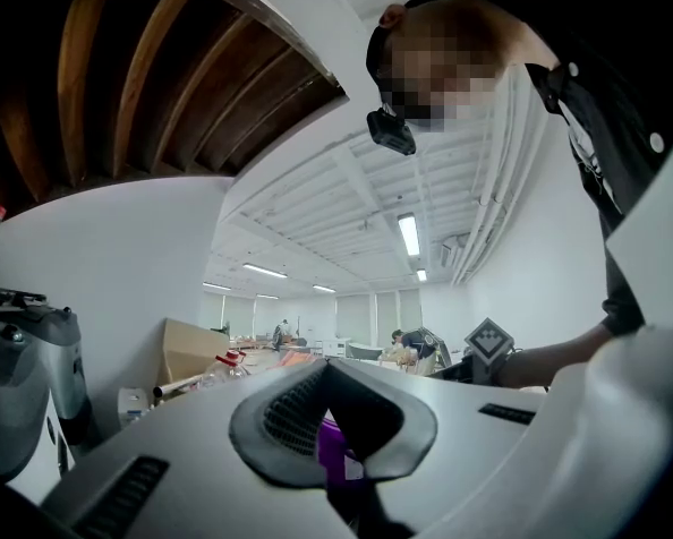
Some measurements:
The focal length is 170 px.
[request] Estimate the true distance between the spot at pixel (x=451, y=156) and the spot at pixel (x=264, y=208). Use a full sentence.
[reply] A string stretched from the spot at pixel (x=451, y=156) to the spot at pixel (x=264, y=208) would measure 2222 mm.
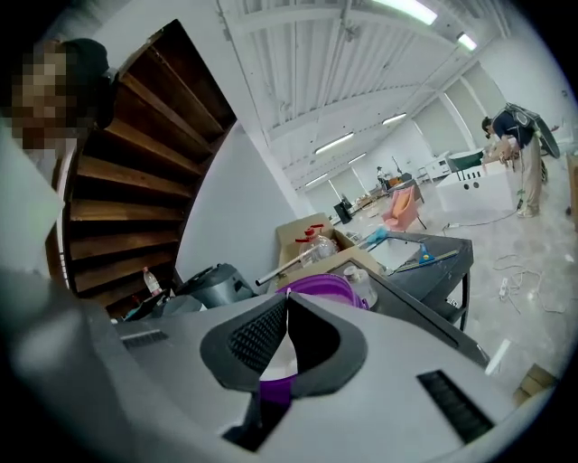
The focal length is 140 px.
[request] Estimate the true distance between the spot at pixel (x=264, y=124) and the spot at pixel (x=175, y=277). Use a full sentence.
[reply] A string stretched from the spot at pixel (x=264, y=124) to the spot at pixel (x=175, y=277) would measure 2333 mm.
